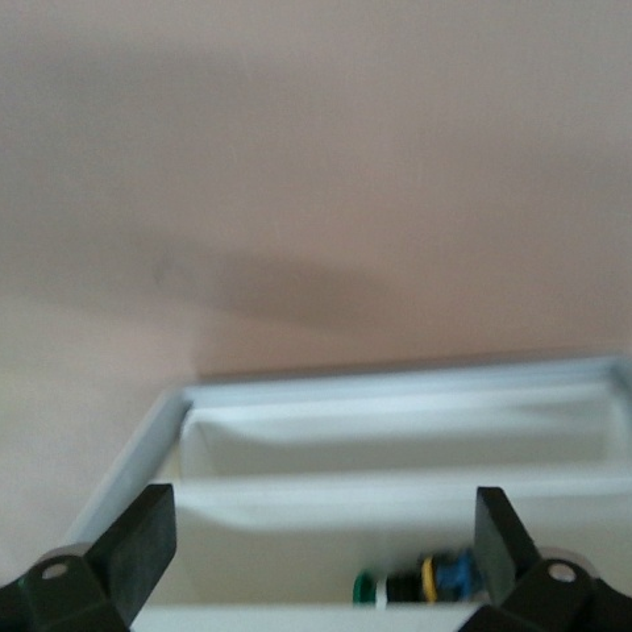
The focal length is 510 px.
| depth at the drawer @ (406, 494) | 9.6 in |
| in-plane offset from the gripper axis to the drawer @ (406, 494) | Right by 1.3 in, down by 1.1 in |
